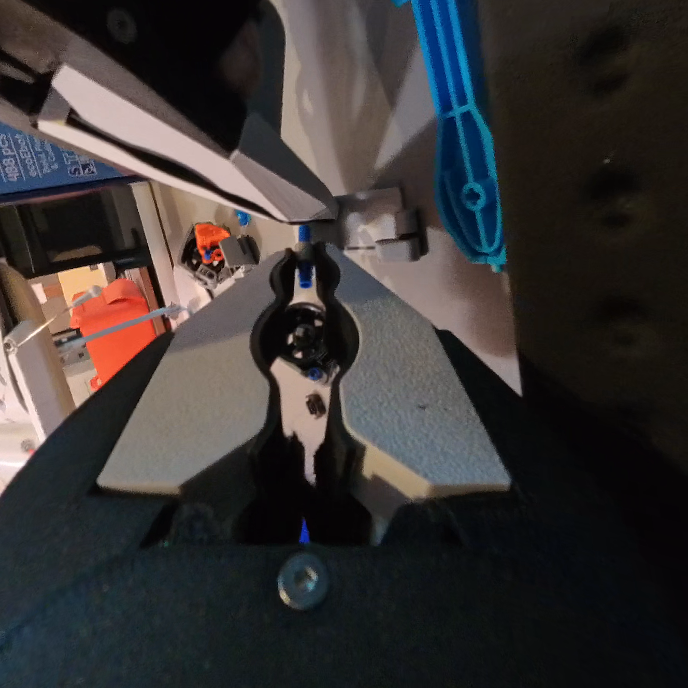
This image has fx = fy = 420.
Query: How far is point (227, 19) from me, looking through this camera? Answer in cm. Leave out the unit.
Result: 8.5
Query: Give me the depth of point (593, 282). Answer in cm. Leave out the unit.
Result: 8.3
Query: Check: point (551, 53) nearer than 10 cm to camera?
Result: yes
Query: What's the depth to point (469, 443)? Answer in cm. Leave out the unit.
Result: 7.4
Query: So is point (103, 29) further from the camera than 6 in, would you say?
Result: no
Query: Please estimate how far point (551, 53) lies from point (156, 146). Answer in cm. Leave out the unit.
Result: 9.4
